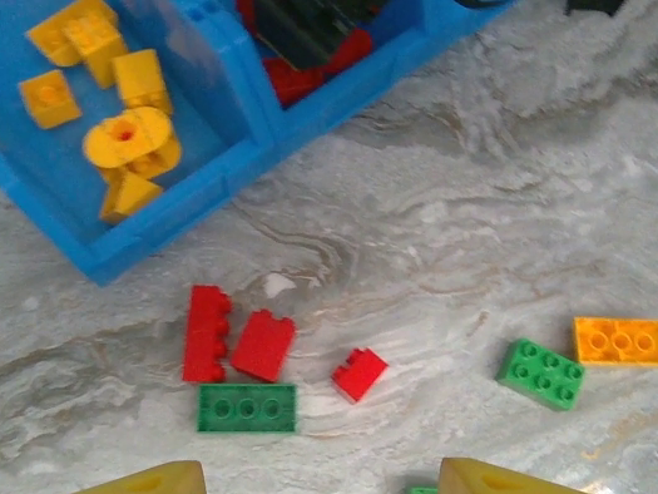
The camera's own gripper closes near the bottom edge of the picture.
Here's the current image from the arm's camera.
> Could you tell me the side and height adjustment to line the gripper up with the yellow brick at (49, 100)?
Left 20.7 cm and up 5.0 cm
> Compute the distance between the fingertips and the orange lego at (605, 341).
31.2 cm
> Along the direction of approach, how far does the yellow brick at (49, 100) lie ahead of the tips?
33.2 cm
